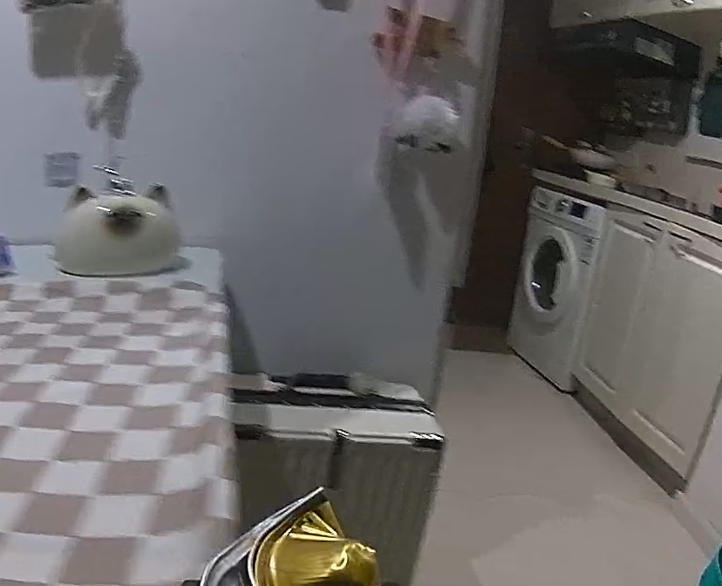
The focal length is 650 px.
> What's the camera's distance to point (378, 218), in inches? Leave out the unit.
43.2
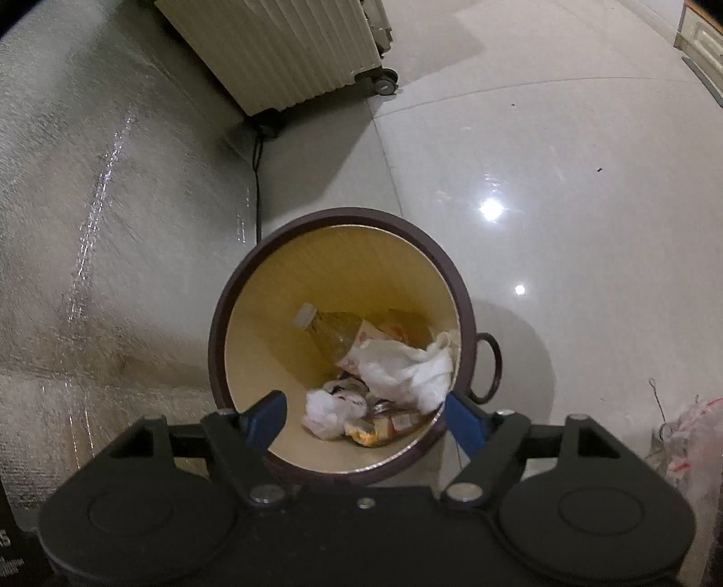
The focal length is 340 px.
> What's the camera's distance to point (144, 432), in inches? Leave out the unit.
2.9
